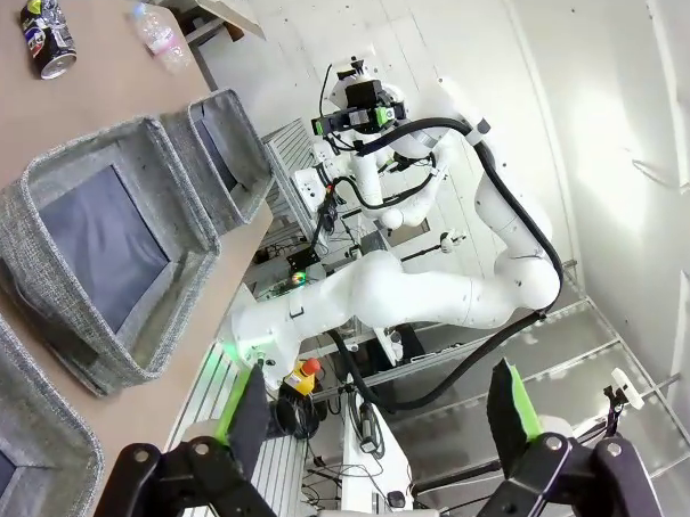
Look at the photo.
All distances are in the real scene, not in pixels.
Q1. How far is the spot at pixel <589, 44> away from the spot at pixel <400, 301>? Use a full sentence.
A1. The direct distance between the spot at pixel <589, 44> and the spot at pixel <400, 301> works out to 224.5 cm.

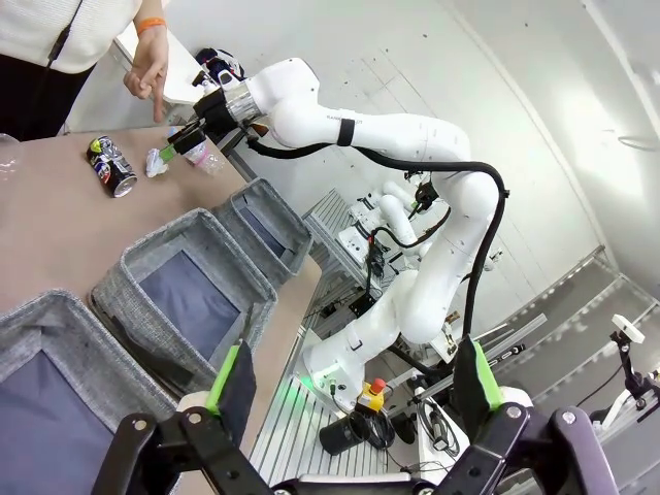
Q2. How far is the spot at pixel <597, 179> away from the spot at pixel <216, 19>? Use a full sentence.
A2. The direct distance between the spot at pixel <597, 179> and the spot at pixel <216, 19> works out to 361.7 cm.

